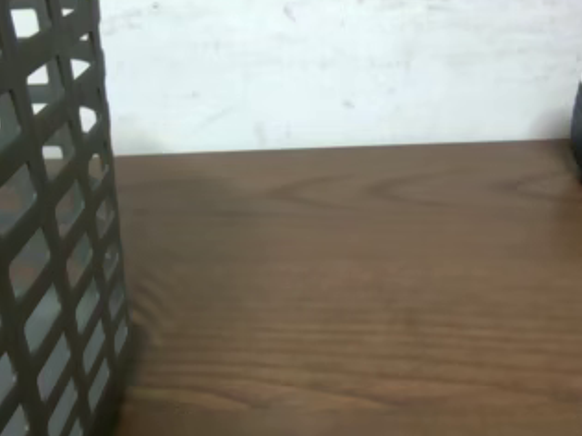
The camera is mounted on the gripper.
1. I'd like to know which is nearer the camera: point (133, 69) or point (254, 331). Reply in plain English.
Depth-wise, of point (133, 69) and point (254, 331), the nearer is point (254, 331).
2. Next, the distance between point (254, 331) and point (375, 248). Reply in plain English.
The segment joining point (254, 331) and point (375, 248) has a length of 124 mm.
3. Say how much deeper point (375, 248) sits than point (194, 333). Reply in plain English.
The depth offset of point (375, 248) relative to point (194, 333) is 75 mm.
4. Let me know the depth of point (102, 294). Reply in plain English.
The z-distance from the camera to point (102, 294) is 285 mm.
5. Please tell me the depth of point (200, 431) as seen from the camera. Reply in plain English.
The camera sees point (200, 431) at a depth of 304 mm.
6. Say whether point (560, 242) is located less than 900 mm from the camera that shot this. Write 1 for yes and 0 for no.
1
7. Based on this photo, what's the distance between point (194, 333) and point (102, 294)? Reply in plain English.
Going straight from point (194, 333) to point (102, 294) covers 99 mm.
